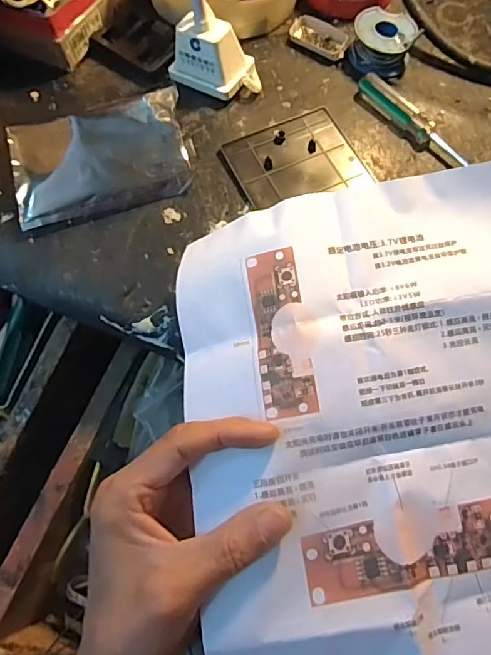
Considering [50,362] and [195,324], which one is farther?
[50,362]

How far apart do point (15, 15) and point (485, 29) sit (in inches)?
15.69

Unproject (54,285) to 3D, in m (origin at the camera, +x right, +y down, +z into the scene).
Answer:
(-0.129, -0.030, 0.352)

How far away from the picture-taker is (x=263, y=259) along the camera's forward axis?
0.281 metres

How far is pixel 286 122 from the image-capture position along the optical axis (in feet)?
1.246

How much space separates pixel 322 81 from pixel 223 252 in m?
0.208

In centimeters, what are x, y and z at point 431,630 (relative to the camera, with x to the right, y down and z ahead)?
(9.3, 14.9, 26.4)

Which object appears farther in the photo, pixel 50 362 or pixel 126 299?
pixel 50 362

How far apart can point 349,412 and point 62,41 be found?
351 millimetres

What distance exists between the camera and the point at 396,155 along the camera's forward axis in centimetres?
37.6

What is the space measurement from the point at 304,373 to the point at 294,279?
0.051 metres

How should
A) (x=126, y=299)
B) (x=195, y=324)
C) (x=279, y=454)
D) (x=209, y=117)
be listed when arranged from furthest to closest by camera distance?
(x=209, y=117) > (x=126, y=299) > (x=195, y=324) > (x=279, y=454)

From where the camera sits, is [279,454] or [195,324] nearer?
[279,454]

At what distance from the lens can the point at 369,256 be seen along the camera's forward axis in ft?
0.898

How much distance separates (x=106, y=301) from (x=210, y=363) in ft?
0.329

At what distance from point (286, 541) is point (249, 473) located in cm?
3.8

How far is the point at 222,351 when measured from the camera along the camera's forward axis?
28.9cm

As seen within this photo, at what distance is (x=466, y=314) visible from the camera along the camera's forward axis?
266mm

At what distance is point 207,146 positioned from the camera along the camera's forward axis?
1.226 ft

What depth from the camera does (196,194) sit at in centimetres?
36.4

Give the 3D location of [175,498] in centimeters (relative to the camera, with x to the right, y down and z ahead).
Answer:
(-3.7, 9.0, 28.7)

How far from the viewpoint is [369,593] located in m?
0.263

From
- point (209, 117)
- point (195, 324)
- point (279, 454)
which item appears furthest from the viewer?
point (209, 117)
